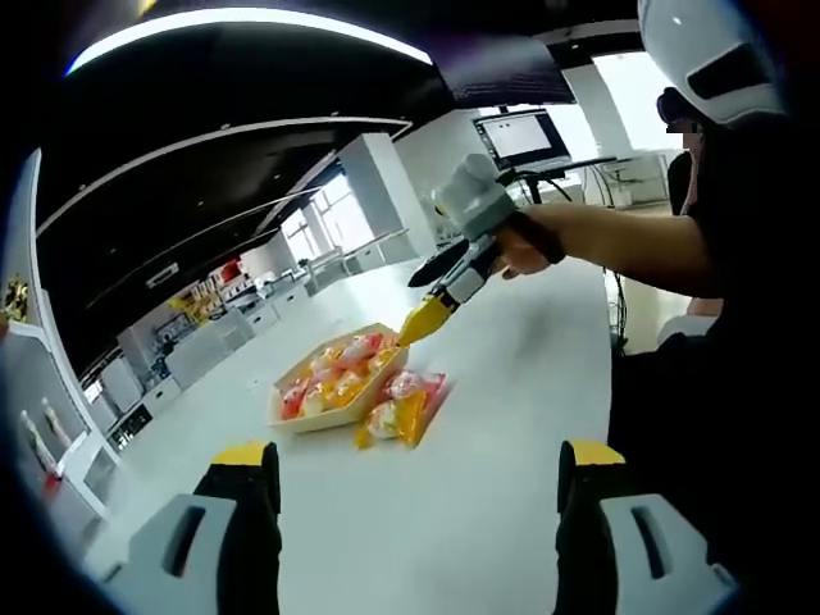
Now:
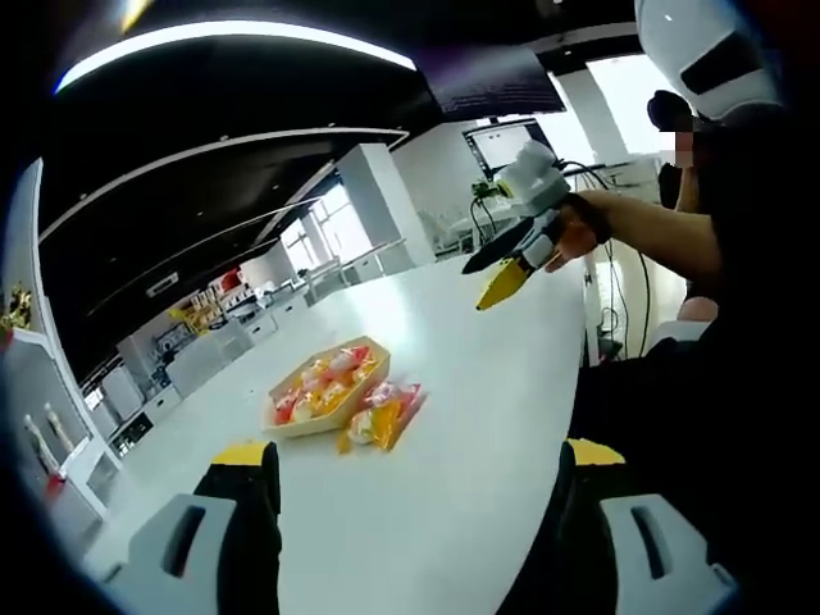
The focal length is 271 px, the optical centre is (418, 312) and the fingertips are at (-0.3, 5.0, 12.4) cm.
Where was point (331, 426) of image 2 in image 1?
[347, 419]
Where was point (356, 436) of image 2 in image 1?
[378, 430]
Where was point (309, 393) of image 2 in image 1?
[320, 384]
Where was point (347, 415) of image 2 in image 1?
[365, 408]
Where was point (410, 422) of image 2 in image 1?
[436, 414]
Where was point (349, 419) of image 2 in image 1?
[367, 412]
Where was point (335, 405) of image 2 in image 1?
[351, 397]
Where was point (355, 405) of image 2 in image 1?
[374, 396]
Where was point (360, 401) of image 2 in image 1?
[379, 392]
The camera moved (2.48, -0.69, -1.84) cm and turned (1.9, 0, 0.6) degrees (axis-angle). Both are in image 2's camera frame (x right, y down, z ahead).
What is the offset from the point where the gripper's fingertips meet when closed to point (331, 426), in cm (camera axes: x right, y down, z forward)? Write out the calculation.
Match in image 1: (347, 419)
Lens distortion: too large to triangulate
Estimated depth ≈ 26.2 cm
Right of the camera ≈ -9.4 cm
Down from the camera ≈ 12.3 cm
From the fingertips = (right, down, depth) - fingertips = (-9.4, 12.3, 26.2) - (-0.3, 5.0, 12.4) = (-9.1, 7.3, 13.8) cm
Between the fingers? no
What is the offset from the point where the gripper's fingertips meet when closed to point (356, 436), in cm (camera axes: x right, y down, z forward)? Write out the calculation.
Match in image 1: (378, 430)
Lens distortion: too large to triangulate
Estimated depth ≈ 23.4 cm
Right of the camera ≈ -5.9 cm
Down from the camera ≈ 11.9 cm
From the fingertips = (right, down, depth) - fingertips = (-5.9, 11.9, 23.4) - (-0.3, 5.0, 12.4) = (-5.6, 6.9, 11.0) cm
Between the fingers? no
